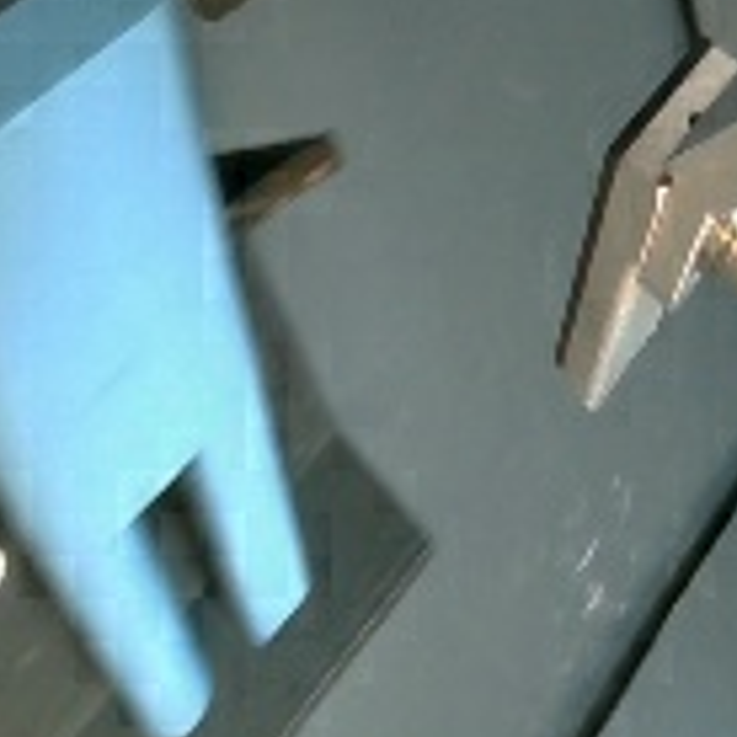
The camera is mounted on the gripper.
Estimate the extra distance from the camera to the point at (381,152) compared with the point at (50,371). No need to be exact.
Just about 14 cm.
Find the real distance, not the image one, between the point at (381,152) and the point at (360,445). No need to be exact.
I'd say 7 cm.
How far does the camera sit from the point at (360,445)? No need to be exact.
Its depth is about 28 cm.
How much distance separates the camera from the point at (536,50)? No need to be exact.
Depth: 31 cm.
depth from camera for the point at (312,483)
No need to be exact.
It's roughly 26 cm from the lens.
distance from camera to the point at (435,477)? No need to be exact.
About 30 cm from the camera.
